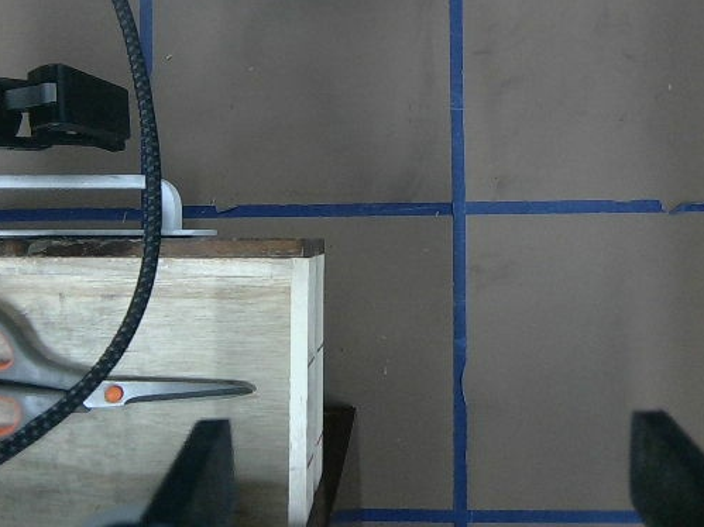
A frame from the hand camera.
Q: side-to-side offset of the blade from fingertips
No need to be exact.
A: 170 mm left
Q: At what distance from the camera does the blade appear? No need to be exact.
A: 386 mm
